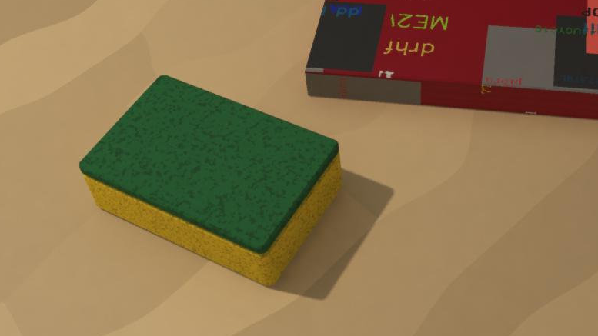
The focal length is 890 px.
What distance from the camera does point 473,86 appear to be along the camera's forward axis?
0.458m

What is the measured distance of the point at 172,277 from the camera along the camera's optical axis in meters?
0.424

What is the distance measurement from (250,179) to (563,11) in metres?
0.202

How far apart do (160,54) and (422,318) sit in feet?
0.755

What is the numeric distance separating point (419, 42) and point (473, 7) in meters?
0.041

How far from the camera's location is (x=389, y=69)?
18.45 inches

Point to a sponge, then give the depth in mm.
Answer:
(215, 177), 417 mm

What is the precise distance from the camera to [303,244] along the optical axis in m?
0.428

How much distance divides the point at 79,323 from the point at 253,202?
0.324 feet

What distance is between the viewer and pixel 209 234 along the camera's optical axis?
40.6cm

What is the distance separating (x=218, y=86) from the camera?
0.503 metres

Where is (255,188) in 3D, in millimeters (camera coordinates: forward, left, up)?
(410, 20, -10)

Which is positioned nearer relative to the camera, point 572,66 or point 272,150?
point 272,150

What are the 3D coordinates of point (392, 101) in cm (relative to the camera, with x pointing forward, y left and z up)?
(47.9, -5.0, 3.6)

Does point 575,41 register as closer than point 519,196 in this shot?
No

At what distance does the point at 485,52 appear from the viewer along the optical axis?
0.469 m

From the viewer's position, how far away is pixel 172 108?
0.448 meters
